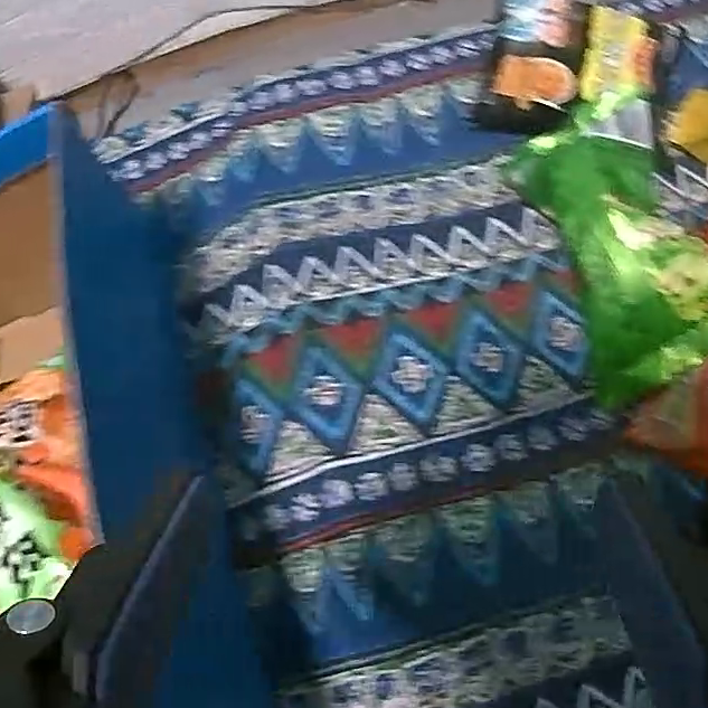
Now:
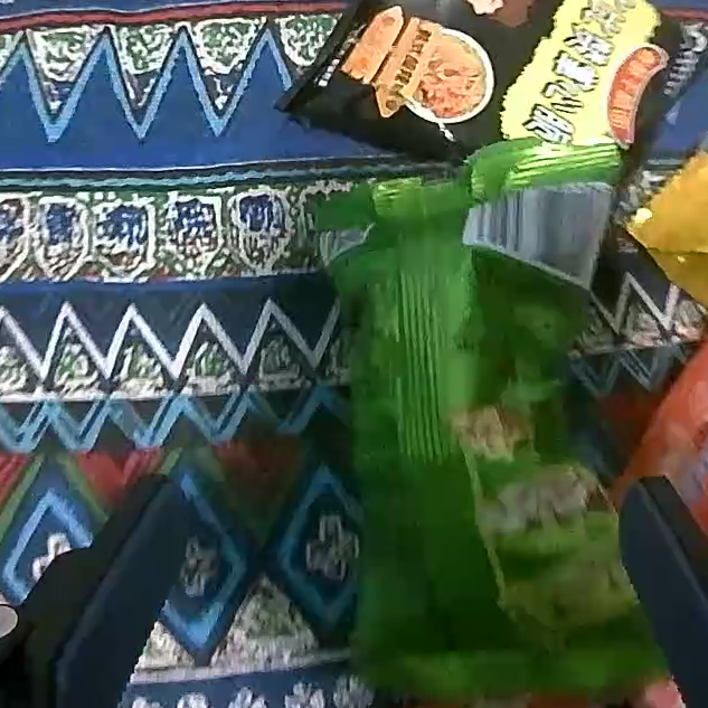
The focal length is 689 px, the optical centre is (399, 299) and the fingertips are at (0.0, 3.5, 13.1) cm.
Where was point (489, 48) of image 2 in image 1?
[564, 62]
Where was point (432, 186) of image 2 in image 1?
[561, 134]
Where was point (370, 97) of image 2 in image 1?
[514, 103]
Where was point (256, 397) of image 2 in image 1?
[501, 265]
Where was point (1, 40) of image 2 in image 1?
[291, 121]
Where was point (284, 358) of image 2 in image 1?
[508, 244]
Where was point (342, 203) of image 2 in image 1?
[516, 158]
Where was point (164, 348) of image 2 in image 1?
[442, 251]
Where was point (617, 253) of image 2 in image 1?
[669, 156]
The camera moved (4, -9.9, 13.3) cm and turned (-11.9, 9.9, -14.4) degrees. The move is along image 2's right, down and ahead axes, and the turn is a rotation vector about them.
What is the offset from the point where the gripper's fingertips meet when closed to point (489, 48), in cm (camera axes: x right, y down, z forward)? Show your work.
Match in image 1: (564, 62)
Lens distortion: too large to triangulate
Depth by eye ≈ 16.9 cm
Right of the camera ≈ 2.3 cm
Down from the camera ≈ -6.5 cm
Offset = (right, down, depth) - fingertips = (2.3, -6.5, 16.9) - (0.0, 3.5, 13.1) = (2.3, -10.0, 3.8) cm
Between the fingers? no
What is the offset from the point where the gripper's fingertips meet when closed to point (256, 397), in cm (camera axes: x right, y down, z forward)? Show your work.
Match in image 1: (501, 265)
Lens distortion: small
With the camera's turn undone = (501, 265) rotated by (11.9, -9.9, 14.4) degrees = (407, 133)
Shift in y = 133 - 397 = -264 px
Pixels from centre = 133 - 299 = -166 px
Depth = (focal length · move down - pixels from centre · move ahead) / shift = (689 · (-9.9) - (-166) · 13.3) / (-264) = (-6821.1 - (-2207.8)) / (-264) = -4613.3 / (-264) = 17.5 cm
Right of the camera = (x - centre x) · depth / focal length = (256 - 399) · 17.5 / 689 = -3.6 cm
Down from the camera = (y - centre y) · depth / focal length = (397 - 299) · 17.5 / 689 = 2.5 cm
Offset = (right, down, depth) - fingertips = (-3.6, 2.5, 17.5) - (0.0, 3.5, 13.1) = (-3.6, -1.0, 4.4) cm
Between the fingers? no
